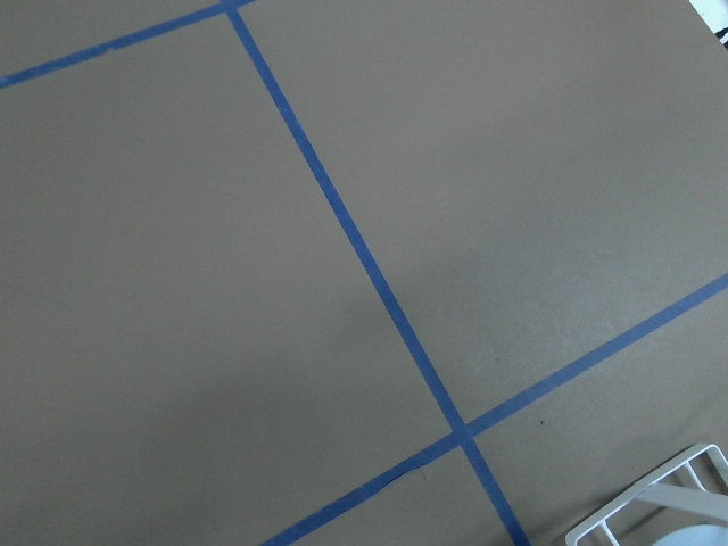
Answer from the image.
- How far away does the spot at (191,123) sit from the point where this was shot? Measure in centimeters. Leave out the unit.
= 41.3
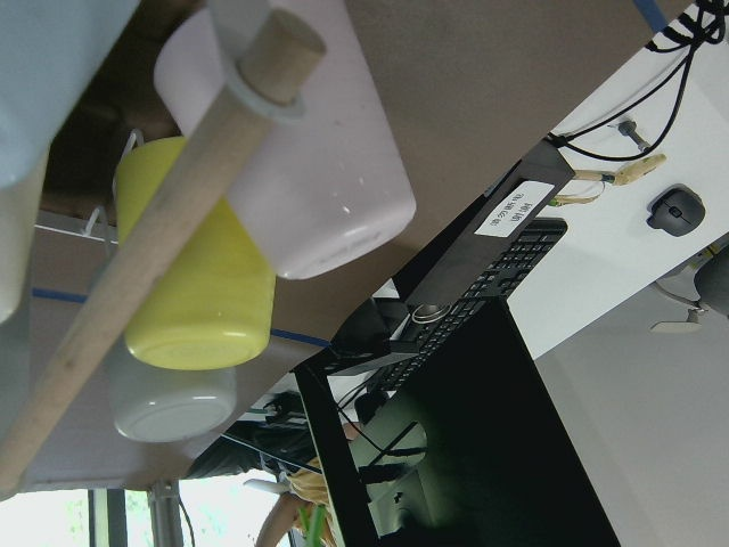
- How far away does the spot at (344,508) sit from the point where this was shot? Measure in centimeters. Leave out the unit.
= 60.3
